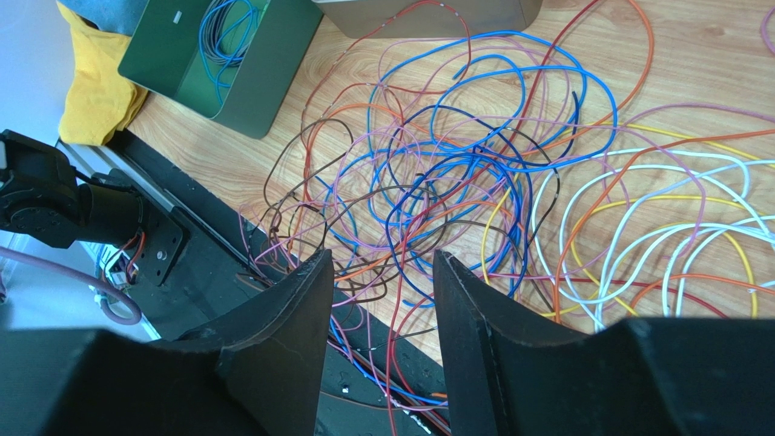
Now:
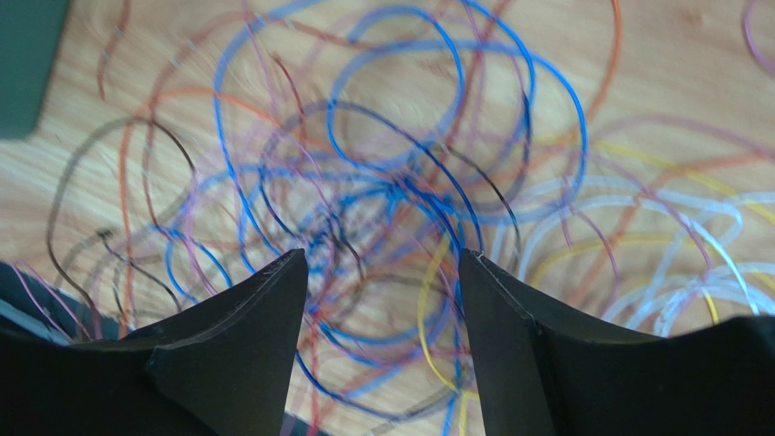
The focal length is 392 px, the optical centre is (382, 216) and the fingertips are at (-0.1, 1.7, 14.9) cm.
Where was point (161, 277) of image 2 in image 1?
[317, 221]
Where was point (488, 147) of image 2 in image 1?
[545, 130]
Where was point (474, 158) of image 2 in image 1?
[534, 138]
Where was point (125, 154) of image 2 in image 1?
[311, 145]
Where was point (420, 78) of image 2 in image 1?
[501, 90]
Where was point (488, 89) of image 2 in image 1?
[548, 94]
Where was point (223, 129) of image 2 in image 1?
[370, 127]
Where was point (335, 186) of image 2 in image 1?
[434, 159]
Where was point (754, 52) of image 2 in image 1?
[772, 51]
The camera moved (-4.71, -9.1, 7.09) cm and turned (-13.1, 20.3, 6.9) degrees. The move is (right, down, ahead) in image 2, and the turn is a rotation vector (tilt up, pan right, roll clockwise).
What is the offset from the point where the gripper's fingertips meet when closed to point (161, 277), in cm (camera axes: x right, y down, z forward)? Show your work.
Match in image 1: (317, 221)
Lens distortion: small
With the camera's turn undone = (317, 221) rotated by (13.1, -20.3, -6.9) degrees = (150, 142)
Shift in y = 142 − 277 = -135 px
Pixels from centre = 142 − 216 = -74 px
Depth = (focal length × move down − pixels from centre × move ahead) / shift = (392 × (-9.1) − (-74) × 7.09) / (-135) = (-3567.2 − (-524.66)) / (-135) = -3042.54 / (-135) = 22.5 cm
Right of the camera = (x − centre x) × depth / focal length = (161 − 382) × 22.5 / 392 = -12.7 cm
Down from the camera = (y − centre y) × depth / focal length = (277 − 216) × 22.5 / 392 = 3.5 cm
Offset = (right, down, depth) − fingertips = (-12.7, 3.5, 22.5) − (-0.1, 1.7, 14.9) = (-12.6, 1.8, 7.6) cm
Would closing now pinch that exact spot? no
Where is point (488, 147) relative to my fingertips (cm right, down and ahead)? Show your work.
Match in image 1: (545, 130)
Lens distortion: small
With the camera's turn undone = (545, 130) rotated by (13.1, -20.3, -6.9) degrees = (387, 28)
Shift in y = 28 − 147 = -119 px
Pixels from centre = 28 − 216 = -188 px
Depth = (focal length × move down − pixels from centre × move ahead) / shift = (392 × (-9.1) − (-188) × 7.09) / (-119) = (-3567.2 − (-1332.92)) / (-119) = -2234.28 / (-119) = 18.8 cm
Right of the camera = (x − centre x) × depth / focal length = (488 − 382) × 18.8 / 392 = 5.1 cm
Down from the camera = (y − centre y) × depth / focal length = (147 − 216) × 18.8 / 392 = -3.3 cm
Offset = (right, down, depth) − fingertips = (5.1, -3.3, 18.8) − (-0.1, 1.7, 14.9) = (5.2, -5.0, 3.9) cm
Would closing now pinch that exact spot? no
